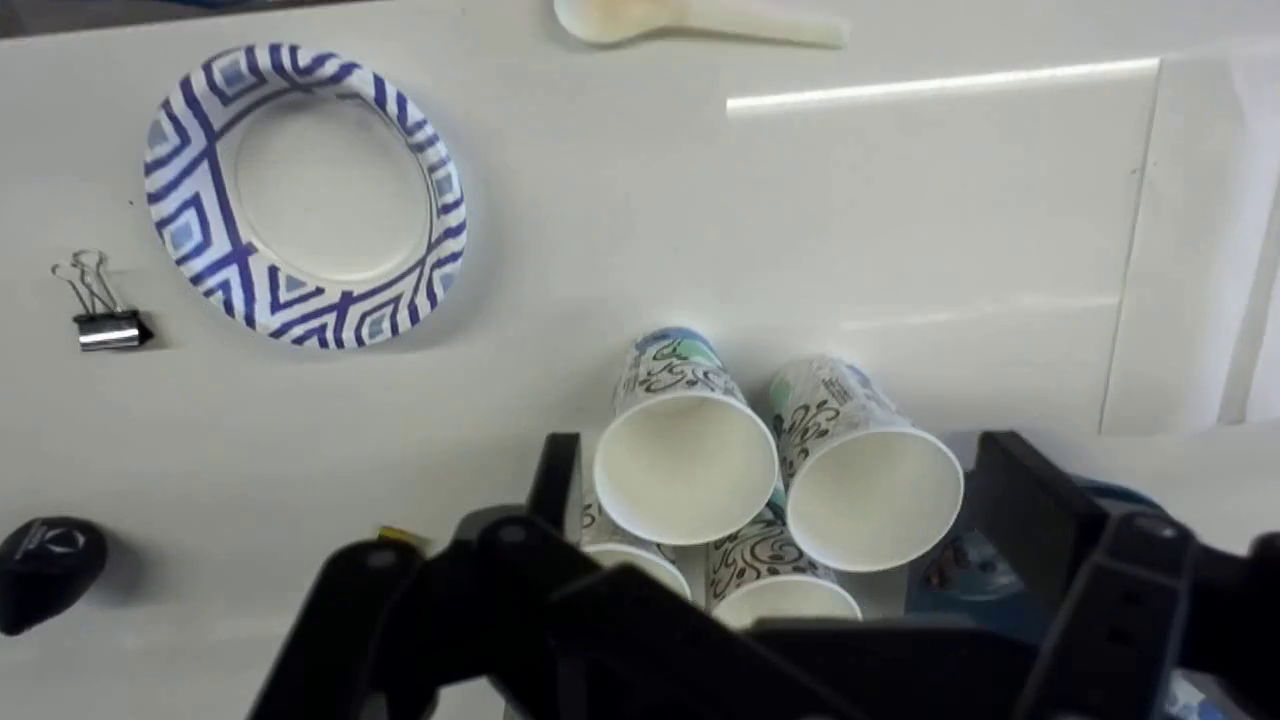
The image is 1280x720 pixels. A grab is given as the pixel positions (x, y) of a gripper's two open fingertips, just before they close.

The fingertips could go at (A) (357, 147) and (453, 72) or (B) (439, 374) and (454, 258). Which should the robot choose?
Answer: A

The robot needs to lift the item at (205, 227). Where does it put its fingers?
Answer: [[375, 261], [430, 326]]

